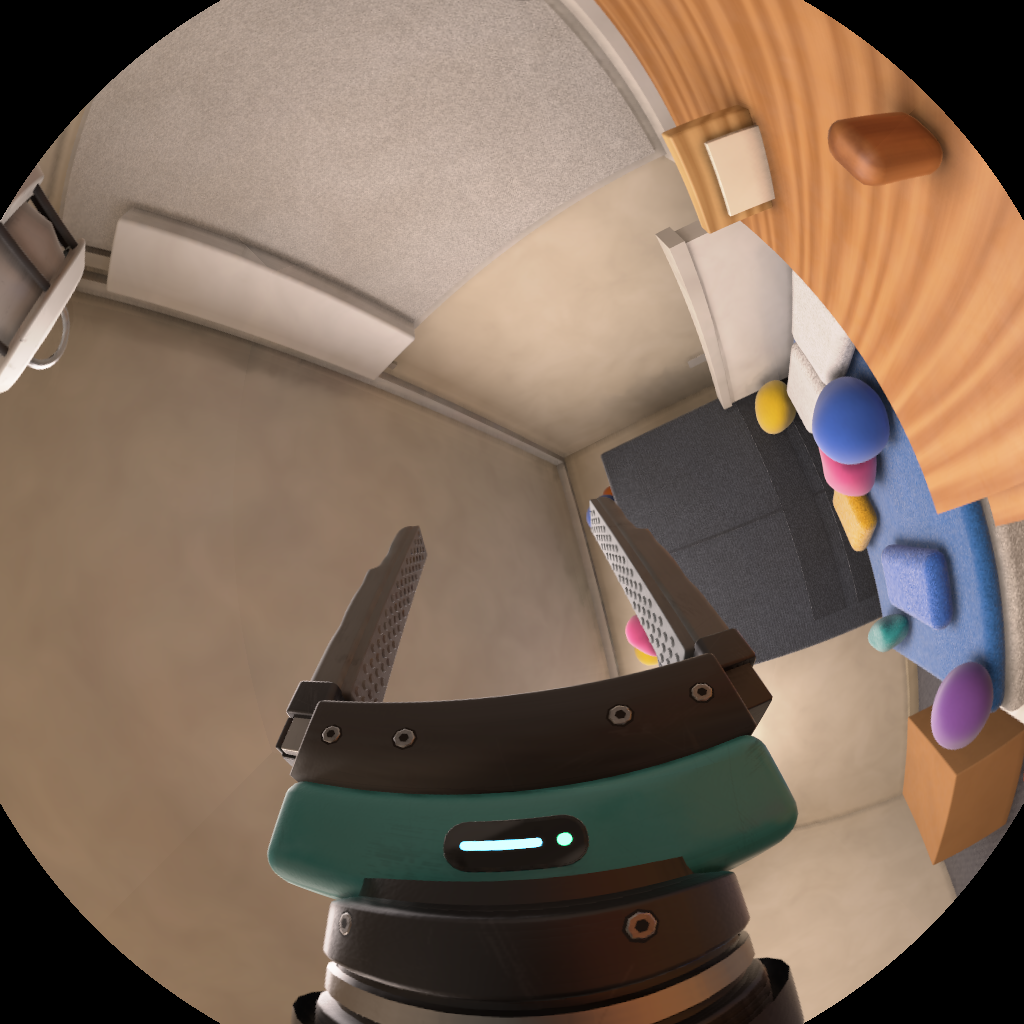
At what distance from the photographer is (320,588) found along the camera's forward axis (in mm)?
1240

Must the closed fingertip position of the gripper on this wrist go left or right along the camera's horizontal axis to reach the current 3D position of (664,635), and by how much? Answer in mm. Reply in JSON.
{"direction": "right", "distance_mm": 43}

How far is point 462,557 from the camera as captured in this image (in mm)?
1955

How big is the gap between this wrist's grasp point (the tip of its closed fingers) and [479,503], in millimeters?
2098

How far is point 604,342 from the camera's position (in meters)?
1.984

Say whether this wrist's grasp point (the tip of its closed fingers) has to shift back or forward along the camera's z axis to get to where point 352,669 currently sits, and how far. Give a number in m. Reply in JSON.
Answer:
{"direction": "back", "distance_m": 0.087}

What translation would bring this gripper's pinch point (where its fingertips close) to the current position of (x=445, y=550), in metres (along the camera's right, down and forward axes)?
(-0.353, 0.199, 1.704)

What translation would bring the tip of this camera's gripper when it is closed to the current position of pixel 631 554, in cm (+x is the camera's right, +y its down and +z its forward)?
(4.3, 0.7, -5.4)

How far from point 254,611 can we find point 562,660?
6.452 ft

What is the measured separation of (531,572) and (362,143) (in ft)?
8.217

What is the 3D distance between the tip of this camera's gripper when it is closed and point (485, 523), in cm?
206.9

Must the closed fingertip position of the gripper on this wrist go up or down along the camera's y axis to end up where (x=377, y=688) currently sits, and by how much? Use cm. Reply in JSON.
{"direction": "down", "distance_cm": 4.2}

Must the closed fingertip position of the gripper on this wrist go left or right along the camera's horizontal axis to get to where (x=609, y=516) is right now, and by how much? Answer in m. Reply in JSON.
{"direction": "right", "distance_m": 0.043}

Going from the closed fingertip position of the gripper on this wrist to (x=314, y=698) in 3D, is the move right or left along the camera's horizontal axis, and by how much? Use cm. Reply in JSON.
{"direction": "left", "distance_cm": 4.5}

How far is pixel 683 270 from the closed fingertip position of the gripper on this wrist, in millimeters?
1244

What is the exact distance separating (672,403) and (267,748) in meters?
3.474

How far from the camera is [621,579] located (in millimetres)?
122

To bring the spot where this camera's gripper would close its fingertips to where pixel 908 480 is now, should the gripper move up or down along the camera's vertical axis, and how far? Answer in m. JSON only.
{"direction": "up", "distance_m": 0.110}

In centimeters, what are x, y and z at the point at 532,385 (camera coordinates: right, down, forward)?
(13.8, -85.2, 228.7)

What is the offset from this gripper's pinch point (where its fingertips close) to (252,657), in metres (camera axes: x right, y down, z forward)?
(-0.887, 0.491, 0.751)
